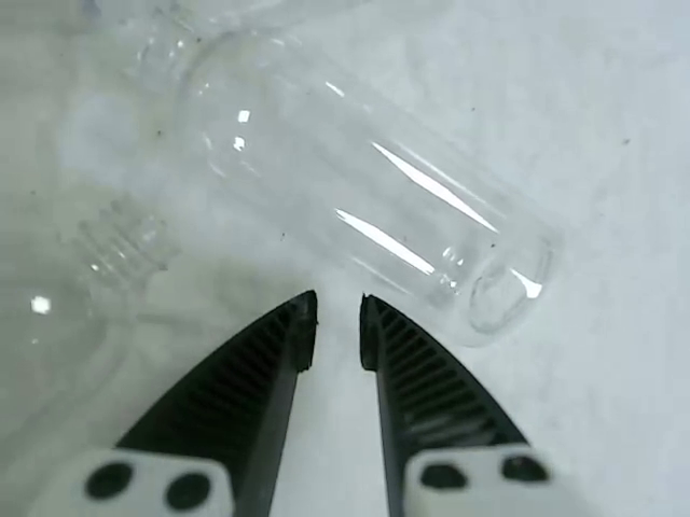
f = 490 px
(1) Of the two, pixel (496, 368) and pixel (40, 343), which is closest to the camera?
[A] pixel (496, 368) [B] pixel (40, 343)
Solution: B
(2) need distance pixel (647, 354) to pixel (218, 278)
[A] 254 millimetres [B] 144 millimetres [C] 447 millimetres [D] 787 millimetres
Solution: B
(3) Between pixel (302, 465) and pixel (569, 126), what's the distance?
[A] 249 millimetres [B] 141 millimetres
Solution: B
